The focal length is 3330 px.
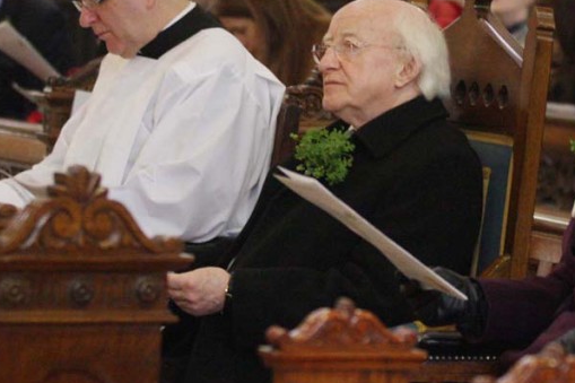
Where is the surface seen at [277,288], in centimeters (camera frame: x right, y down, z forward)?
(-2, 18, 627)

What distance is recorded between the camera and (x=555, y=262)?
7.27 metres

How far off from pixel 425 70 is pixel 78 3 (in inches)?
54.1

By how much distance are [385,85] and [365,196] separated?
0.84ft

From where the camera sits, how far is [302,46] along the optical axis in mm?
10005

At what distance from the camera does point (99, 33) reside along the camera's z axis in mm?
7787

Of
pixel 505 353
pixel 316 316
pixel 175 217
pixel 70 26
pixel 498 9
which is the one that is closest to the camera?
pixel 316 316

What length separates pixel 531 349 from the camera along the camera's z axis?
5666 millimetres

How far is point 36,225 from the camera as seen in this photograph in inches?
189

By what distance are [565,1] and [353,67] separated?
6437 mm

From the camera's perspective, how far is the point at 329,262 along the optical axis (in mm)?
6440

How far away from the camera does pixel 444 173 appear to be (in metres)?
6.43

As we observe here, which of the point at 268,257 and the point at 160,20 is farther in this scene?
the point at 160,20

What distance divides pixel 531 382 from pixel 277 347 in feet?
2.32

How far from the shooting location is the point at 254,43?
996cm

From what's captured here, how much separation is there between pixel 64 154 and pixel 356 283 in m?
1.83

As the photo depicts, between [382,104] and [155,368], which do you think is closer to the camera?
[155,368]

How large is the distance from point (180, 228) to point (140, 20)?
0.69m

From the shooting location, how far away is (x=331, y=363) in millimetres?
4409

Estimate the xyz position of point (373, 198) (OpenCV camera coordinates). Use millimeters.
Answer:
(166, 13, 6440)

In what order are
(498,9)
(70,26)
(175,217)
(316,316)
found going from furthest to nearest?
(70,26) → (498,9) → (175,217) → (316,316)

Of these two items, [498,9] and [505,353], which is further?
[498,9]

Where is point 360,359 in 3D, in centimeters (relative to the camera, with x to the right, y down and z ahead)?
(10, 22, 444)
